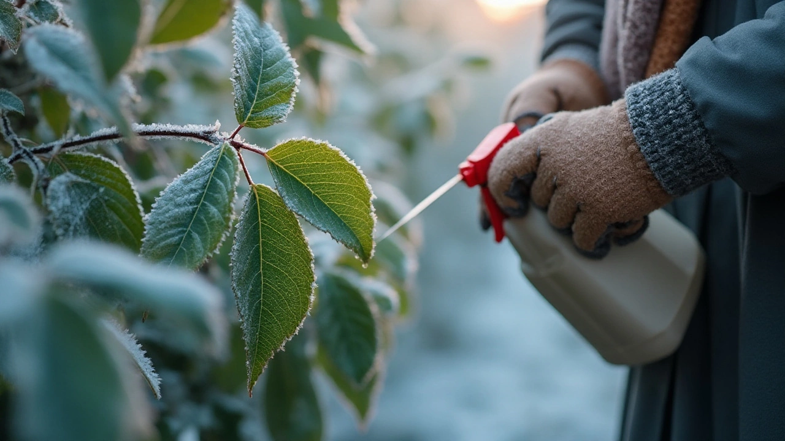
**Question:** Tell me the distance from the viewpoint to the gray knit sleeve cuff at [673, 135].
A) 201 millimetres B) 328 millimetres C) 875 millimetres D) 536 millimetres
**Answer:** D

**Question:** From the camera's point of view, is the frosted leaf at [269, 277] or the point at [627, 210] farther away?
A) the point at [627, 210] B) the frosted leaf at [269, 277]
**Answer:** A

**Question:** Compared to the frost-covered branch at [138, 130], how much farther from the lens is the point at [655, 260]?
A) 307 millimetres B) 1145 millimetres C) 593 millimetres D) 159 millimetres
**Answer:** D

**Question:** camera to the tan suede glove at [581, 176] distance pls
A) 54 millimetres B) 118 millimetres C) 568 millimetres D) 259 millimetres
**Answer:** C

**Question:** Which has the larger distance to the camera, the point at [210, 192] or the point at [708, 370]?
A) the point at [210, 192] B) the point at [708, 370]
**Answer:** B

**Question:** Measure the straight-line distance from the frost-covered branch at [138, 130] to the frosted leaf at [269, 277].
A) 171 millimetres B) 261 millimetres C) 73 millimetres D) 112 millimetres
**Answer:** D

